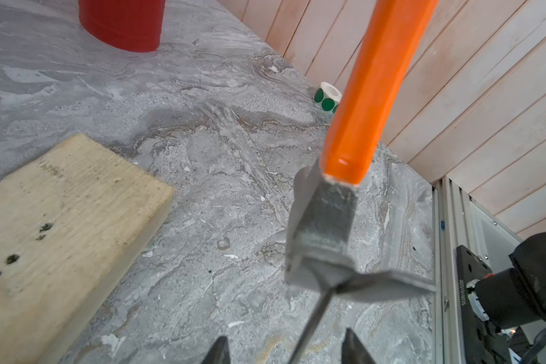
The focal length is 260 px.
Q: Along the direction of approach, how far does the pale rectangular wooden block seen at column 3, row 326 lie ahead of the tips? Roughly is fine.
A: ~2 centimetres
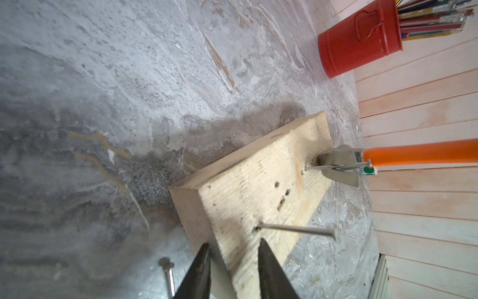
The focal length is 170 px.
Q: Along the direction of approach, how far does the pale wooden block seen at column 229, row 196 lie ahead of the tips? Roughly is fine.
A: ~1 centimetre
